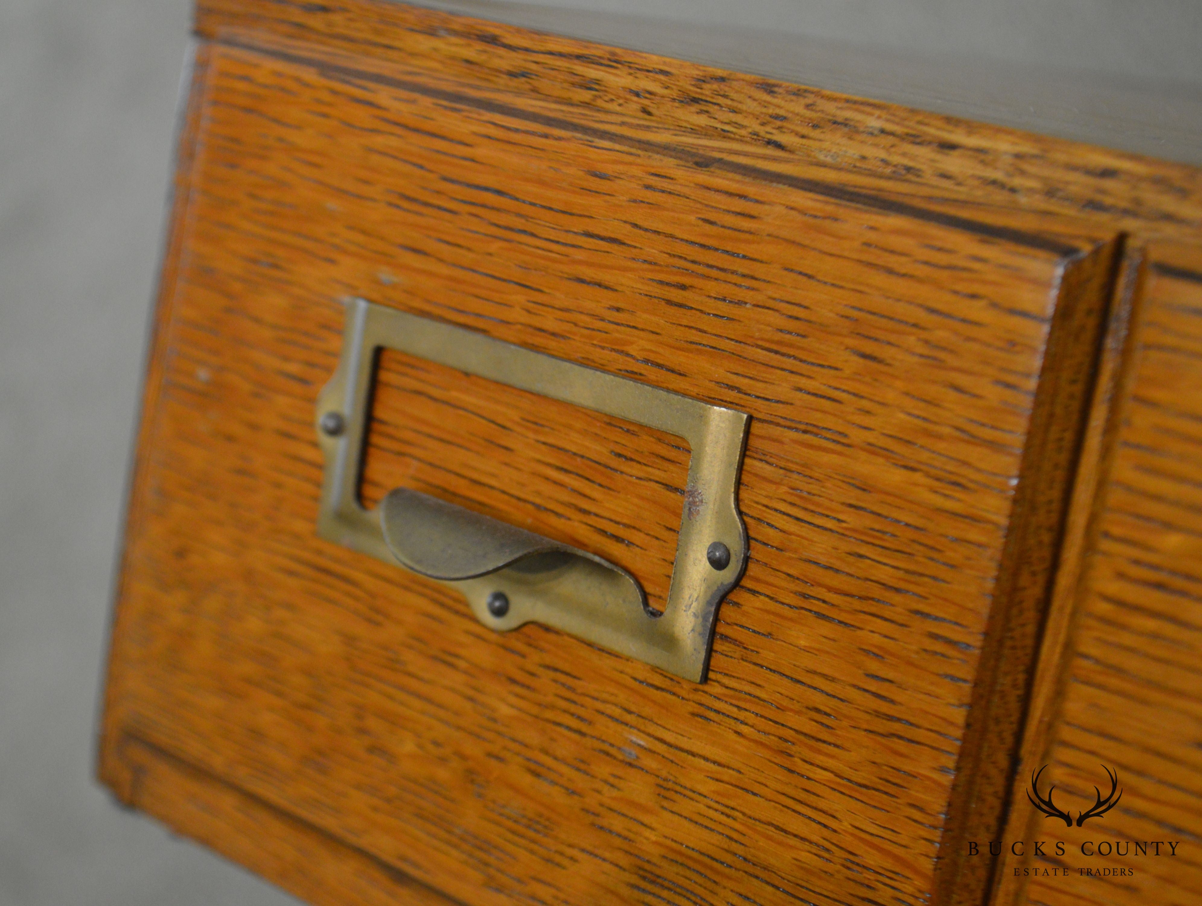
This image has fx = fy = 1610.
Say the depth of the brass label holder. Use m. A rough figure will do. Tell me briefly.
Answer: Estimated at 0.25 meters.
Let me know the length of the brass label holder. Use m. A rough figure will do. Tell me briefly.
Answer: Around 0.07 meters, longest side.
